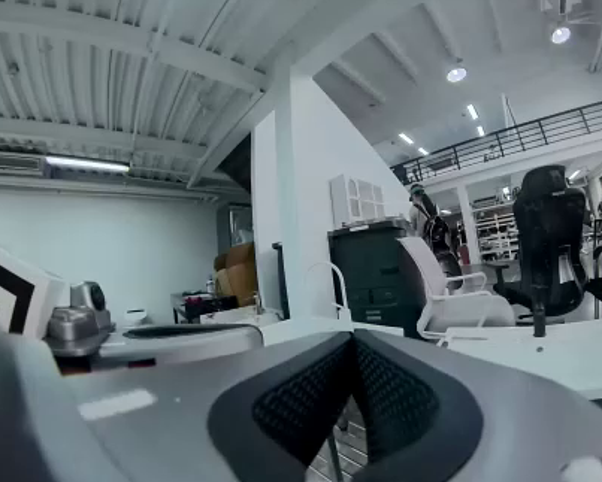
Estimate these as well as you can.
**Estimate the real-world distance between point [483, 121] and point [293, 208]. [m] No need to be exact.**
About 5.9 m.

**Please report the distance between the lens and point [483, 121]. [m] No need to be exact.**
About 4.0 m.

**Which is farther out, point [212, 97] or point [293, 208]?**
Point [212, 97].

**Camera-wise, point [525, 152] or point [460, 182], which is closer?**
Point [525, 152].

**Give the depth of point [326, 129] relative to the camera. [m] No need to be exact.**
About 3.1 m.

